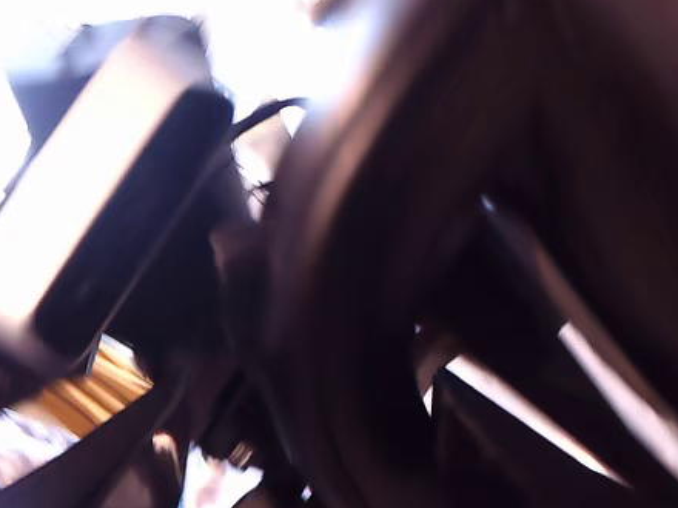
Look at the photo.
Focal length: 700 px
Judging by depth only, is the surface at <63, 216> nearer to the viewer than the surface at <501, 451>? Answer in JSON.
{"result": false}
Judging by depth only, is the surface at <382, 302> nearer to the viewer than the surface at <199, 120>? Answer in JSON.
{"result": true}
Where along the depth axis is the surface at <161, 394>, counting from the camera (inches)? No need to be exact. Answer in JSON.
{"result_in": 5}
